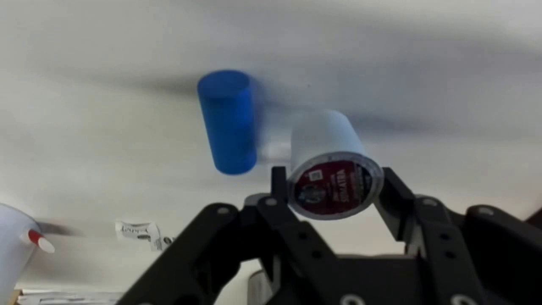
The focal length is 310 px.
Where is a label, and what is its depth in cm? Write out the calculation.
Position in the image: (332, 187)
Opposite edges: (293, 193), (372, 182)
Span in pixels = √((372 - 293)² + (193 - 182)²) = 80 px
Actual span ≈ 3.9 cm
Distance = focal length · actual span / span in pixels = 310 · 3.9 / 80 = 15.1 cm
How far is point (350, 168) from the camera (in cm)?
14.9
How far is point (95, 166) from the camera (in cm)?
24.3
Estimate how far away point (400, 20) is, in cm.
17.2
